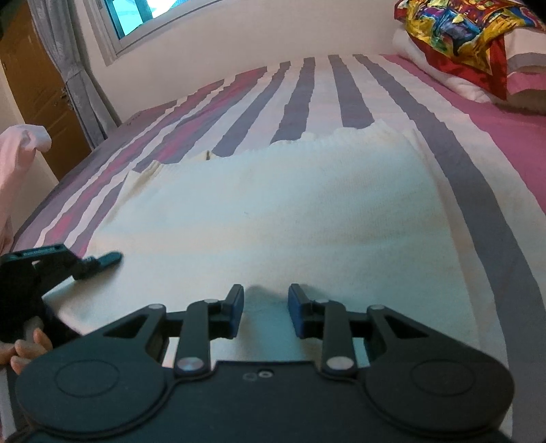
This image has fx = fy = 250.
Q: Distance of the spot at (141, 122) from the lens in centimetres?
A: ~89.7 cm.
Q: Need depth of the spot at (478, 205) from the camera. Measure in centimetres.
A: ~16.4 cm.
Q: depth from camera for the spot at (99, 92)
Measure in centimetres.
A: ~107.7 cm.
Q: Identify whichever of the spot at (220, 32) and the spot at (361, 95) lies farther from the camera.
A: The spot at (220, 32).
Q: Give the 3D distance separating the spot at (478, 205) and the spot at (85, 116). Measure in centimetres.
A: ~158.6 cm.
Q: So is the spot at (85, 116) further from the camera than 70 cm, would you say? Yes or no?
A: Yes.
Q: What's the depth to the spot at (120, 79) in centimetres?
A: ~103.2 cm.
